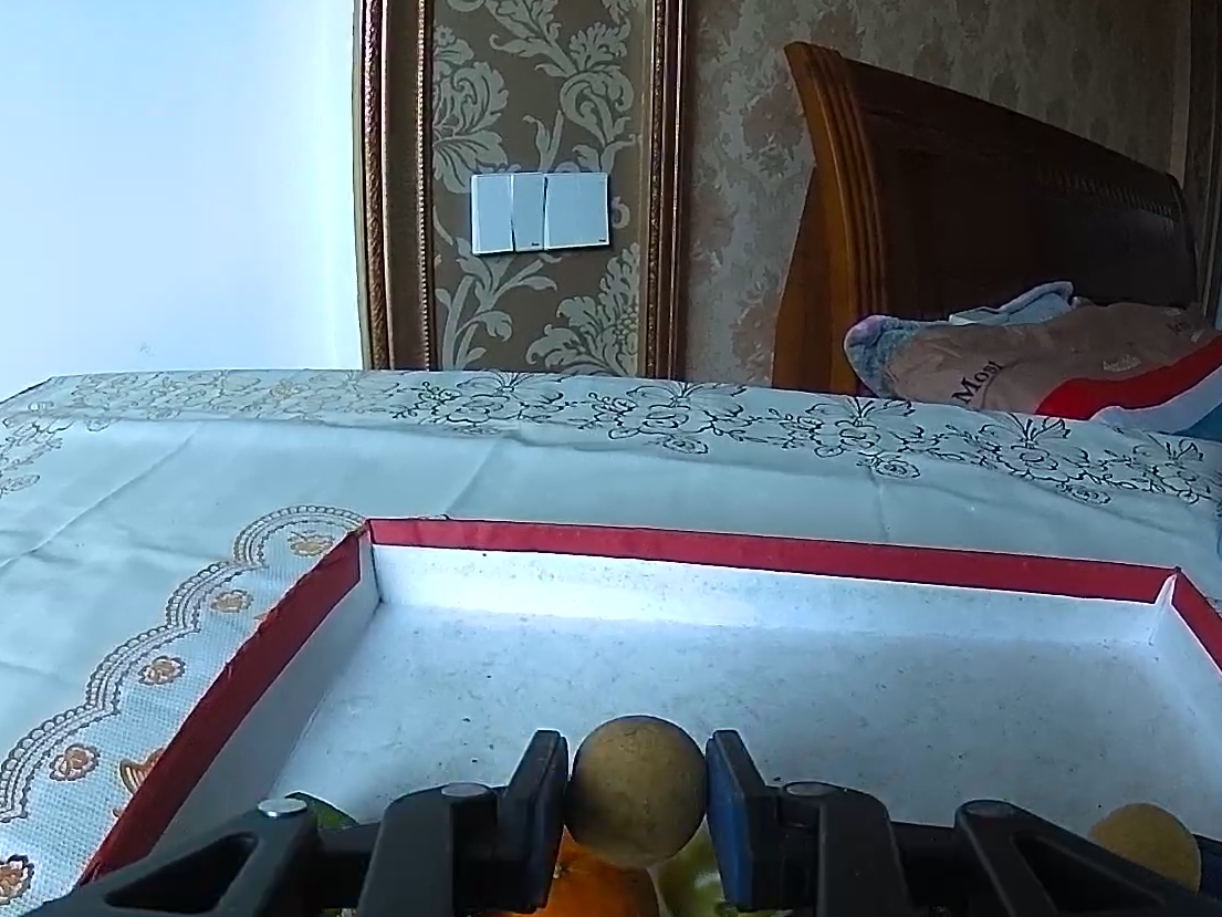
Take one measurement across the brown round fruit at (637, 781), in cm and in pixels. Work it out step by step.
Physical span ≈ 2.7 cm
Endpoints: (634, 869), (641, 715)
Span in the image = √((641 - 634)² + (869 - 715)²) = 154 px
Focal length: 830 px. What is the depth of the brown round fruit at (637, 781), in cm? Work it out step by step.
Distance from the camera = focal length · physical span / span in the image = 830 · 2.7 / 154 = 14.6 cm
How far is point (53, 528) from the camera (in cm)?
35.7
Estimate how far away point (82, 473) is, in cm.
41.9
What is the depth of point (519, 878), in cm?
9.8
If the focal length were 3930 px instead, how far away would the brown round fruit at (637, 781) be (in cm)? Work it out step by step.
Distance from the camera = focal length · physical span / span in the image = 3930 · 2.7 / 154 = 68.9 cm
